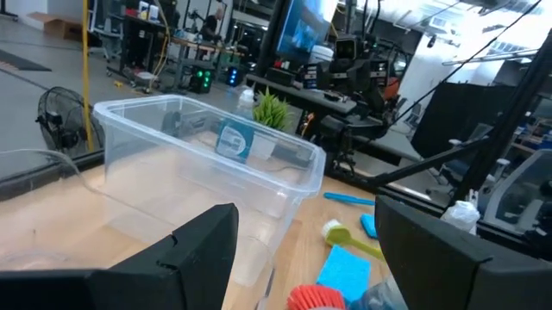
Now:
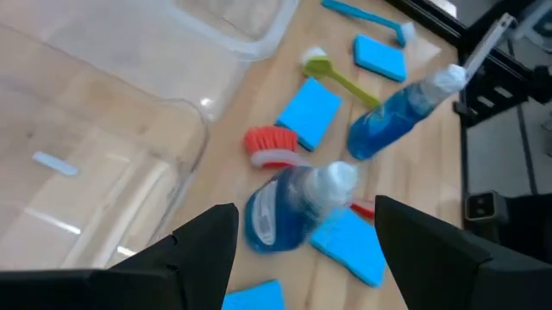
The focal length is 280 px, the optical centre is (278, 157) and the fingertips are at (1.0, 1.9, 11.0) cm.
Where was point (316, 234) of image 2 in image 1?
out of view
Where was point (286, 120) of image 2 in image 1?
[325, 282]
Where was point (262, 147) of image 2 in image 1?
[311, 305]
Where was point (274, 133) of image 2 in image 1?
[319, 291]
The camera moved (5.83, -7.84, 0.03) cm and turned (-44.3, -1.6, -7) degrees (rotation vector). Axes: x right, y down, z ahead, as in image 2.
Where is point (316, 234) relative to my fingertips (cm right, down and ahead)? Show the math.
Same point in image 1: out of view, so can't triangulate
Depth by eye ~ 32.2 cm
Right of the camera = (x - centre x) * depth / focal length = (316 - 278) * 32.2 / 280 = 4.4 cm
Down from the camera = (y - centre y) * depth / focal length = (234 - 157) * 32.2 / 280 = 8.9 cm
From the fingertips = (right, down, depth) - fingertips = (4.4, 8.9, 32.2) - (1.0, 1.9, 11.0) = (3.4, 7.0, 21.2) cm
Between the fingers? no
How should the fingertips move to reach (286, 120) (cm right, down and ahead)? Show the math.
Same point in image 1: (325, 282)
Lens distortion: small
Corrected for the turn = (325, 282) rotated by (44.3, 1.6, 7) degrees = (330, 60)
Shift in y = 60 - 120 = -60 px
Pixels from centre = 60 - 157 = -97 px
Depth = (focal length * move down - pixels from centre * move ahead) / shift = (280 * (-7.84) - (-97) * 0.03) / (-60) = (-2195.2 - (-2.91)) / (-60) = -2192.29 / (-60) = 36.5 cm
Right of the camera = (x - centre x) * depth / focal length = (286 - 278) * 36.5 / 280 = 1.0 cm
Down from the camera = (y - centre y) * depth / focal length = (120 - 157) * 36.5 / 280 = -4.8 cm
From the fingertips = (right, down, depth) - fingertips = (1.0, -4.8, 36.5) - (1.0, 1.9, 11.0) = (0.0, -6.7, 25.5) cm
Between the fingers? no
